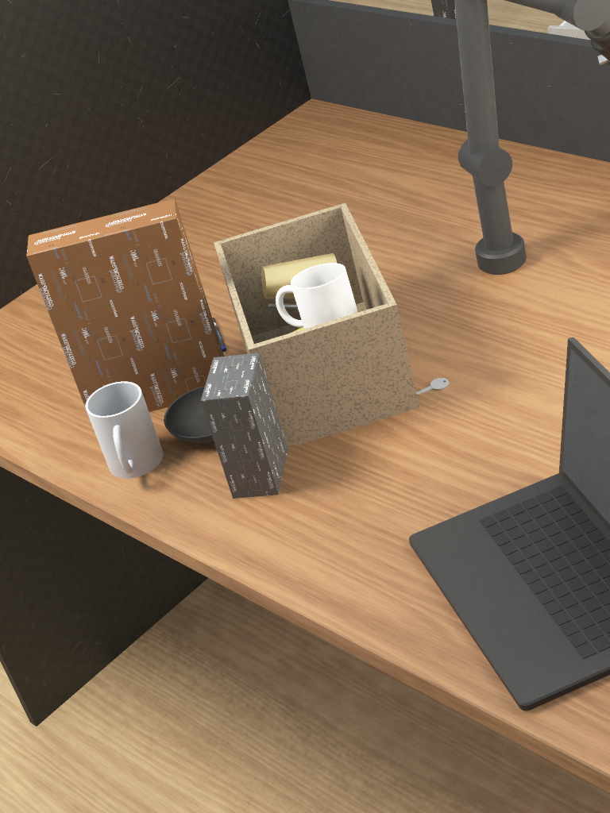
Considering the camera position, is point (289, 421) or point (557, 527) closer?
point (557, 527)

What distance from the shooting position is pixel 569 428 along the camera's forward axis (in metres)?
1.801

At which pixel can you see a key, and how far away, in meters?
[435, 386], 2.071 meters

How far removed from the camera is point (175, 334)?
6.915 feet

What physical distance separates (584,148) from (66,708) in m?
1.412

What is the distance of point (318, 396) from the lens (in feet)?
6.567

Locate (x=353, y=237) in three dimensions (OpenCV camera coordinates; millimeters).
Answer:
(69, -239, 2133)

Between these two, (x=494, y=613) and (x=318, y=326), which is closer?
(x=494, y=613)

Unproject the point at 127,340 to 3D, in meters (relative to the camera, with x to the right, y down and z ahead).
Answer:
(-0.248, -0.092, 2.105)

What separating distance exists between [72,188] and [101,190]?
0.202ft

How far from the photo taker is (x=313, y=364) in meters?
1.971

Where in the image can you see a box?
(245, 425)

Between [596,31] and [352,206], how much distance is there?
2.003 ft

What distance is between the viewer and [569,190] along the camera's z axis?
2.412m

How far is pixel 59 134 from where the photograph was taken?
2.499 meters

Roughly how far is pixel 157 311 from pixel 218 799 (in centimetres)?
97.4

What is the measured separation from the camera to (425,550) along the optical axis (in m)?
1.800

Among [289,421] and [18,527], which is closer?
[289,421]

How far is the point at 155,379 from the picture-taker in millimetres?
2148
